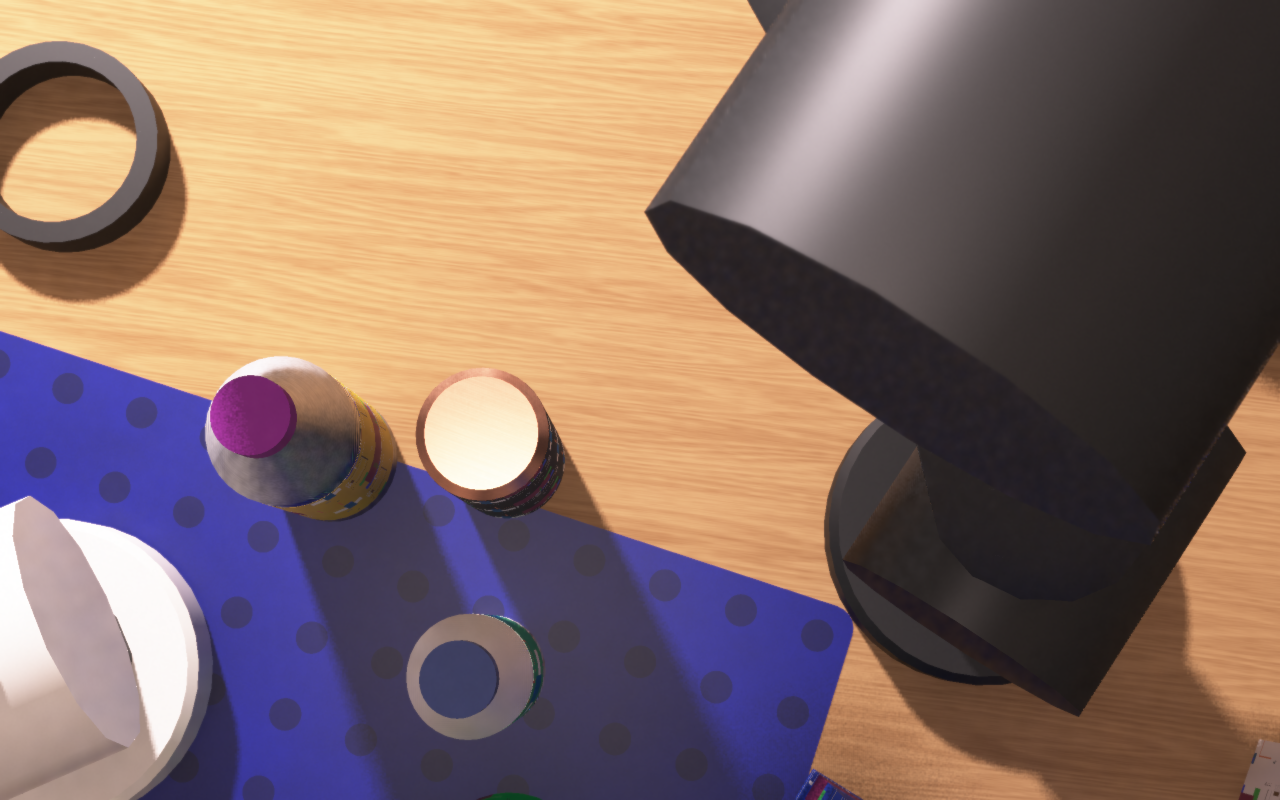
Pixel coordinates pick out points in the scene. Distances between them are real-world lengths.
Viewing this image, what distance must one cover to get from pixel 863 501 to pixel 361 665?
0.792 ft

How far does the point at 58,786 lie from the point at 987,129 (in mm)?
666

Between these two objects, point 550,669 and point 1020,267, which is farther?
point 550,669

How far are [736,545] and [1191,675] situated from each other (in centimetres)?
21.6

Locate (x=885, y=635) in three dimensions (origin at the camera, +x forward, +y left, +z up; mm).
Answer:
(842, -108, -104)

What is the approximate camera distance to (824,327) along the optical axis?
331 mm

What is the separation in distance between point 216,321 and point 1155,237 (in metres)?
0.670

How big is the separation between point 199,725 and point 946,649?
33.8cm

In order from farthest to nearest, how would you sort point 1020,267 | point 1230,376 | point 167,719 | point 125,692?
point 167,719, point 125,692, point 1230,376, point 1020,267

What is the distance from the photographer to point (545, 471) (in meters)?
0.787

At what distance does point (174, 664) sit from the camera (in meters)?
0.844

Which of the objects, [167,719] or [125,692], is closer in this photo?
[125,692]

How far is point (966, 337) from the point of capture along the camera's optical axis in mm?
282

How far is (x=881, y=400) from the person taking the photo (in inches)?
14.24

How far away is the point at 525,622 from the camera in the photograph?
87.9 cm

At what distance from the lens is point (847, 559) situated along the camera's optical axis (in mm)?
713

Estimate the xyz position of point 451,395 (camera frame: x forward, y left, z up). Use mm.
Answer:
(757, 75, 2)

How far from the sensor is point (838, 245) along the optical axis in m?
0.287

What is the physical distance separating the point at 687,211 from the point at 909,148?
0.136ft

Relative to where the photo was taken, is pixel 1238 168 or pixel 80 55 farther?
pixel 80 55

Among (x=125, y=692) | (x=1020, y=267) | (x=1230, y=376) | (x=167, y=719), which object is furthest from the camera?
(x=167, y=719)

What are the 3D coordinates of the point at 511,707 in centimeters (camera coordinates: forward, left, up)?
(77.1, 5.2, -12.4)

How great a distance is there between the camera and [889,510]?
2.314 ft
